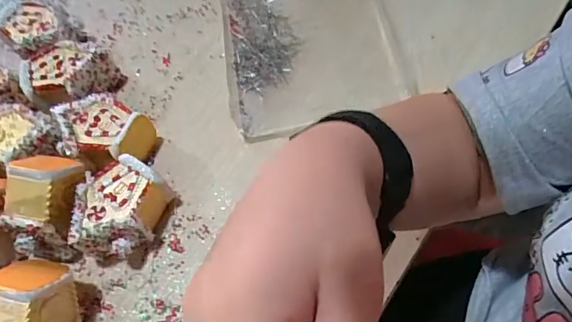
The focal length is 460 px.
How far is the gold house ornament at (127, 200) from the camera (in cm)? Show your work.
Edge pixels: (138, 159), (90, 255)
Real size ~ 9.0 cm
Size in the image = sqrt((138 - 90)**2 + (255 - 159)**2) = 107 px
Depth = focal length * real size / size in the image = 460 * 9.0 / 107 = 38.7 cm
